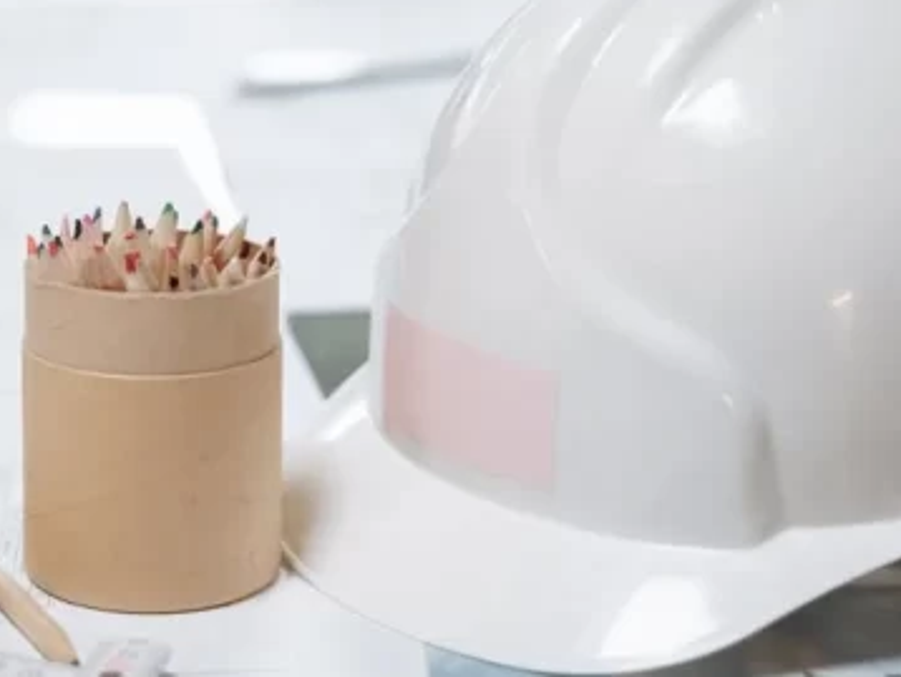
<question>Planning a pinch grasp on the cardboard pencil holder: how wide is it (millimetres)?</question>
<answer>77 mm</answer>
